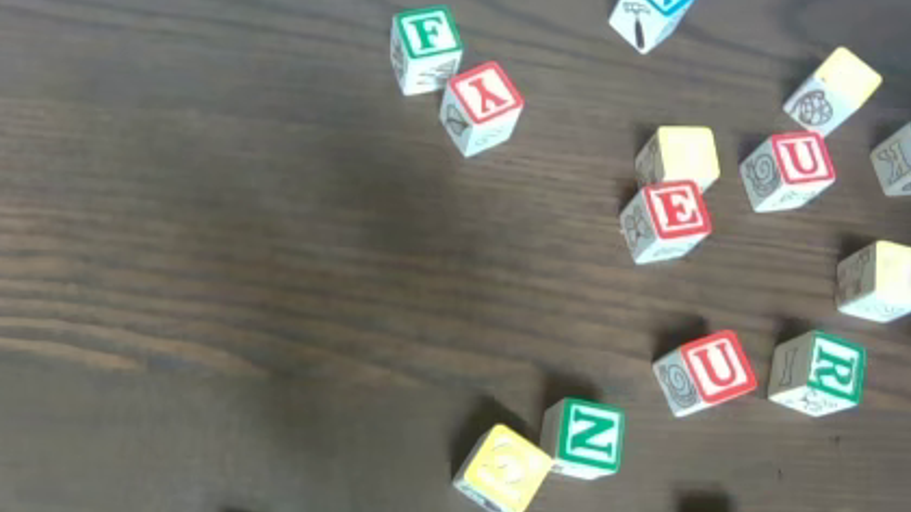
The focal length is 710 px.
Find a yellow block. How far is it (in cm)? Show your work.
Pixel: (508, 465)
Edge pixels: (483, 504), (526, 440)
Apparent size = sqrt((526 - 483)**2 + (504 - 440)**2) = 77 px
True size ~ 3.3 cm
Depth = focal length * true size / apparent size = 710 * 3.3 / 77 = 30.4 cm
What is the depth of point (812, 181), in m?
0.36
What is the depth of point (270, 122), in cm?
37.8
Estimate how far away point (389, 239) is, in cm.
36.5
